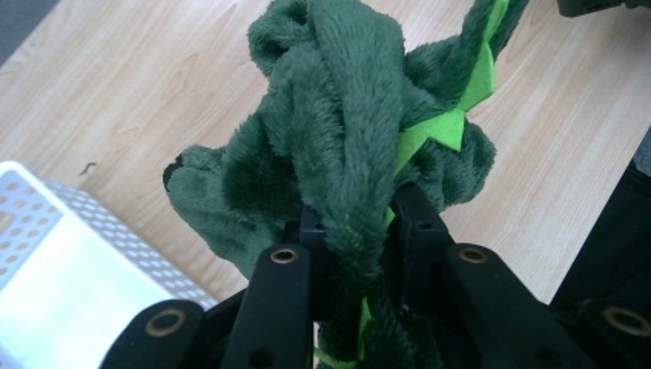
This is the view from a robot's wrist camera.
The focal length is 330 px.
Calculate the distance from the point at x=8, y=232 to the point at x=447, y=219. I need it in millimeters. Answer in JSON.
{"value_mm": 387}
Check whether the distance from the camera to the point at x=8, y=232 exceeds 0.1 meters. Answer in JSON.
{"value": true}
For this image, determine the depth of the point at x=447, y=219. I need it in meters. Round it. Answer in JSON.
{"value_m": 0.30}
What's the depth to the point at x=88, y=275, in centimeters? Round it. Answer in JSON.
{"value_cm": 31}
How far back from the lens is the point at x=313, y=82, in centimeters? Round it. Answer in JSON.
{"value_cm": 8}
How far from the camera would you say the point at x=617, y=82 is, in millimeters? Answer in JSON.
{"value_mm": 304}
